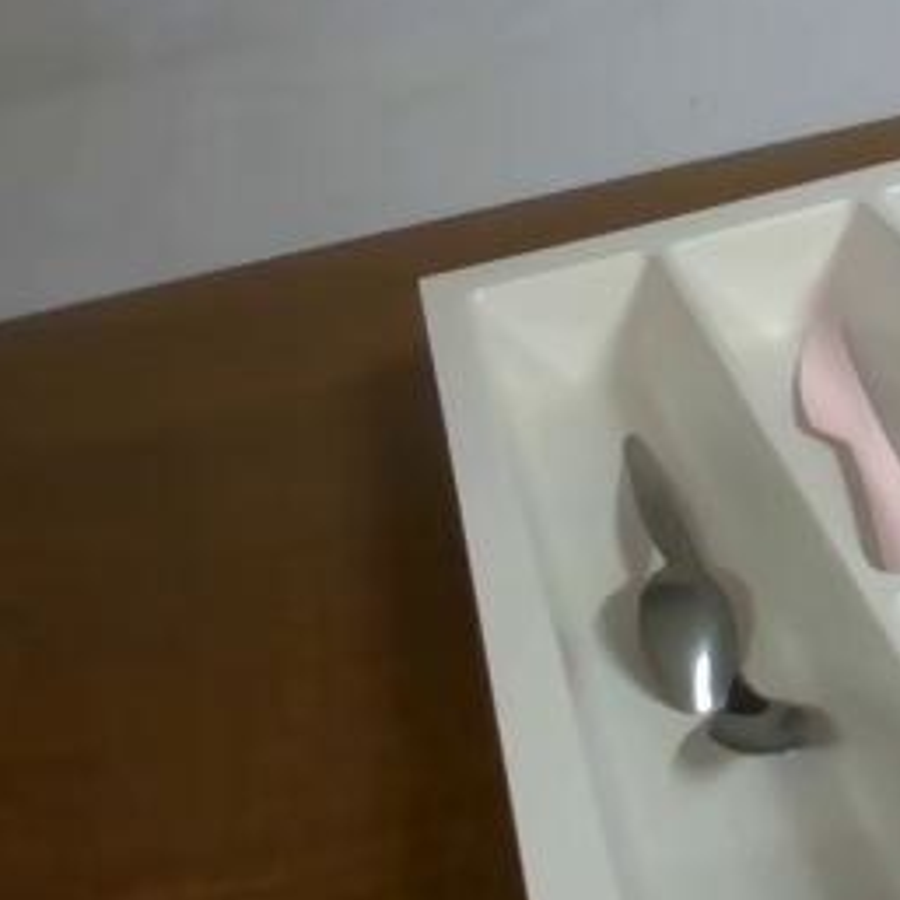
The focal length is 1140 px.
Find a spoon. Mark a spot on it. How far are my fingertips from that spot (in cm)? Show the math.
Where the fingertips would meet: pixel (485, 846), depth ≈ 9.5 cm
Spoon: pixel (691, 635), depth ≈ 31.4 cm
Forward = object depth - fingertip depth = 31.4 - 9.5 = 21.9 cm
Right of the fingertips ≈ 5.5 cm
Down from the fingertips ≈ 1.9 cm
Total distance = sqrt(forward^2 + right^2 + down^2) = sqrt(21.9^2 + 5.5^2 + 1.9^2) = 22.7 cm
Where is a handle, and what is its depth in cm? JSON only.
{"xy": [646, 474], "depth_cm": 39.4}
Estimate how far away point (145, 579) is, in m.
0.410
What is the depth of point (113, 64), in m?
0.564
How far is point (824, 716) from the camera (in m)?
0.293
